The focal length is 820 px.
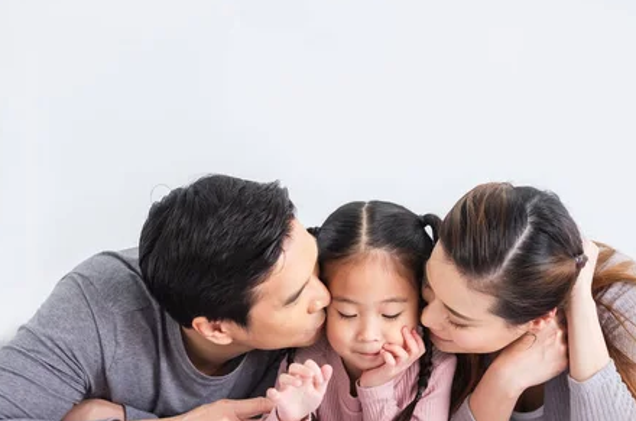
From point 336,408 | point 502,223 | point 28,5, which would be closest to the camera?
point 502,223

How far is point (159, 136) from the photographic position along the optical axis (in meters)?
2.47

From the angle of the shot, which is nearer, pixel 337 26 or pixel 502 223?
pixel 502 223

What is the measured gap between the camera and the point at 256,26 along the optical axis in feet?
8.22

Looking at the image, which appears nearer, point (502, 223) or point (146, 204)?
point (502, 223)

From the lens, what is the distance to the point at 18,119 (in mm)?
2355

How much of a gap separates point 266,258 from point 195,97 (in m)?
1.27

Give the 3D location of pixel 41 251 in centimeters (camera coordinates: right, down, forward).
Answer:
(-80, 12, 237)

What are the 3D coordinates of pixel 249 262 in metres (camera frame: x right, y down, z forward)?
(-0.11, 0.08, 1.31)

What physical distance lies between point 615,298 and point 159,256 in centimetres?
81

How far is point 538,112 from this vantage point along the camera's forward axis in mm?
2623

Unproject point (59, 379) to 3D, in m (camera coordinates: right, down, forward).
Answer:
(-0.43, 0.28, 1.38)

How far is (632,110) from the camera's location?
2.66 m

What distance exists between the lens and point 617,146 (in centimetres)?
265

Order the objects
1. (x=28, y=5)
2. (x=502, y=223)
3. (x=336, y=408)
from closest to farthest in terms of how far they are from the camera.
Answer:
1. (x=502, y=223)
2. (x=336, y=408)
3. (x=28, y=5)

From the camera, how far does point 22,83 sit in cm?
238

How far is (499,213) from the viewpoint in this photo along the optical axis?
1.29 meters

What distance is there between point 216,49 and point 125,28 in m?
0.27

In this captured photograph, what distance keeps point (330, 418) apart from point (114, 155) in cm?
124

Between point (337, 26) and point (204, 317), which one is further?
point (337, 26)

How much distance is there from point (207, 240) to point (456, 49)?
1532 millimetres

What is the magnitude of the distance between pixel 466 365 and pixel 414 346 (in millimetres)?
204

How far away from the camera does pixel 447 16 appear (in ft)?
8.45
